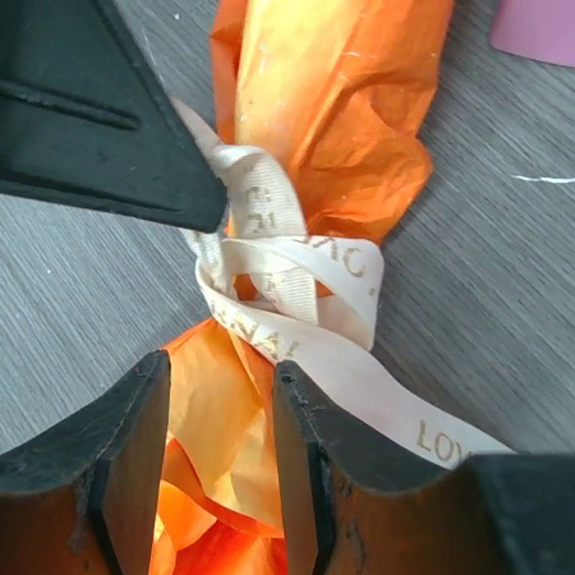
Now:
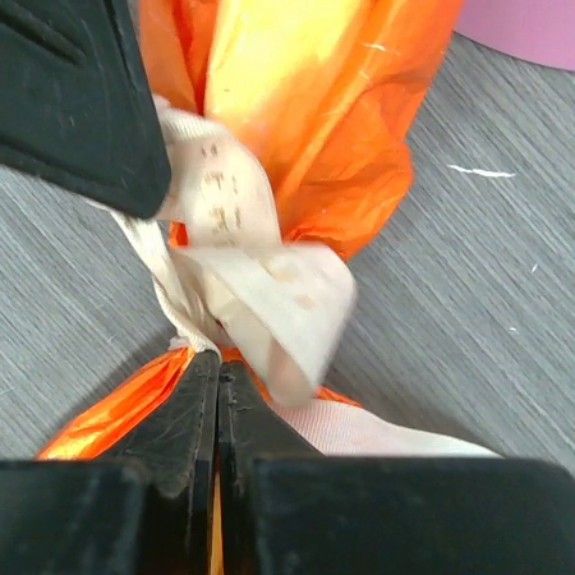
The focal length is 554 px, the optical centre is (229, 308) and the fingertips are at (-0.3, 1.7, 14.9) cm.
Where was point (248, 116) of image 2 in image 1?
[268, 121]
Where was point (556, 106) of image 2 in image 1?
out of view
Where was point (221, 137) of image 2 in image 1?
[255, 154]
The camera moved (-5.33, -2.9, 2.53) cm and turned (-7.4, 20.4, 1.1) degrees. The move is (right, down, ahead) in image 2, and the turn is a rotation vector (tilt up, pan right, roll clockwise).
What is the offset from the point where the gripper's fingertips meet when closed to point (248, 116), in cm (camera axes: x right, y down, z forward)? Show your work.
Match in image 1: (268, 121)
Lens distortion: small
With the camera's turn undone = (268, 121) rotated by (7.4, -20.4, -1.1) degrees = (58, 28)
Parallax in x = 58 - 248 = -190 px
Pixels from centre = 58 - 229 = -171 px
Depth = (focal length * move right - pixels from centre * move ahead) / parallax = (554 * (-5.33) - (-171) * 2.53) / (-190) = (-2952.82 - (-432.63)) / (-190) = -2520.19 / (-190) = 13.3 cm
Right of the camera = (x - centre x) * depth / focal length = (248 - 229) * 13.3 / 554 = 0.5 cm
Down from the camera = (y - centre y) * depth / focal length = (116 - 308) * 13.3 / 554 = -4.6 cm
Offset = (right, down, depth) - fingertips = (0.5, -4.6, 13.3) - (-0.3, 1.7, 14.9) = (0.8, -6.3, -1.6) cm
Is that point where the fingertips would close? no
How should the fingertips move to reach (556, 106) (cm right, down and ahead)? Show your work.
Match in image 1: out of view, so can't triangulate
Estimated depth ~ 20.8 cm
Right of the camera ~ 12.4 cm
Down from the camera ~ -7.7 cm
Offset = (right, down, depth) - fingertips = (12.4, -7.7, 20.8) - (-0.3, 1.7, 14.9) = (12.7, -9.4, 5.9) cm
Is that point where the fingertips would close? no
